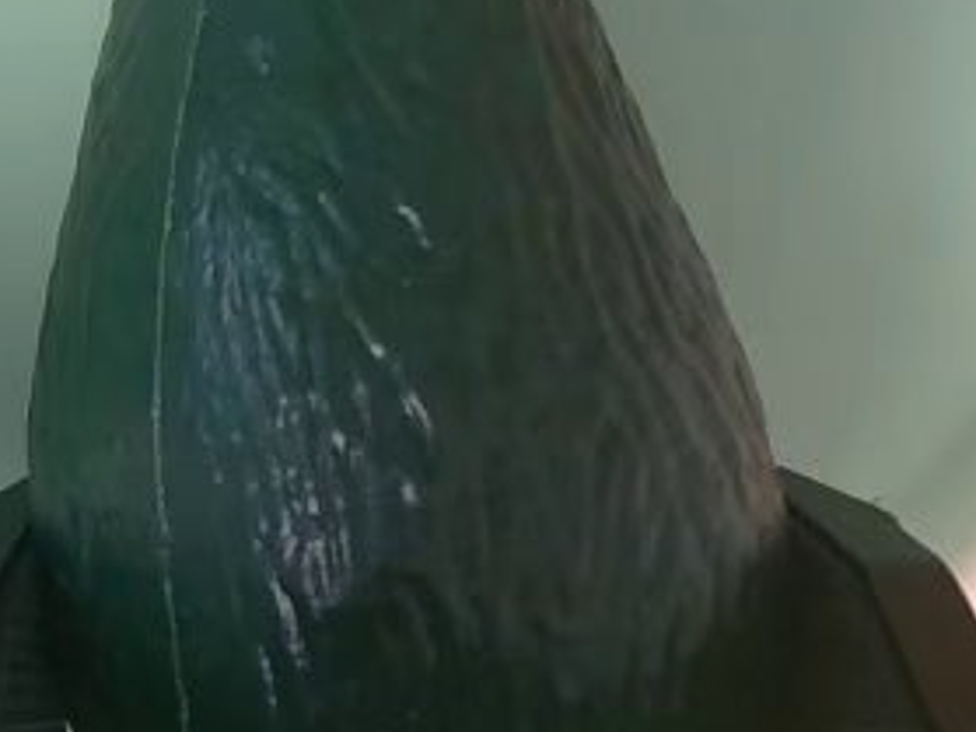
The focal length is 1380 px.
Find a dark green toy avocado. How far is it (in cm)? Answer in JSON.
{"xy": [404, 481], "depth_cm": 9.3}
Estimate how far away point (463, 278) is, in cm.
9.3
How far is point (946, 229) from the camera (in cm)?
14.2
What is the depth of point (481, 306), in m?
0.09
